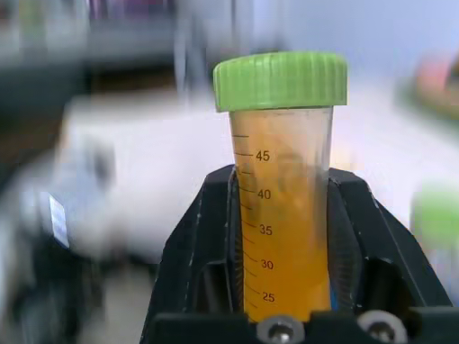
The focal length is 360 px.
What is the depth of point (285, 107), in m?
0.08
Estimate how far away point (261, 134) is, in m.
0.08
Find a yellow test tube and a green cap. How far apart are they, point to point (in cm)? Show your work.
Yellow test tube: at (280, 96), depth ≈ 7.7 cm
Green cap: at (272, 80), depth ≈ 7.5 cm
Gap in the image plane ≈ 0.4 cm
Depth gap = 7.7 - 7.5 = 0.2 cm
Total distance = √(gap in the image plane² + depth gap²) = √(0.4² + 0.2²) = 0.4 cm
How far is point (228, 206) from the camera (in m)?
0.08
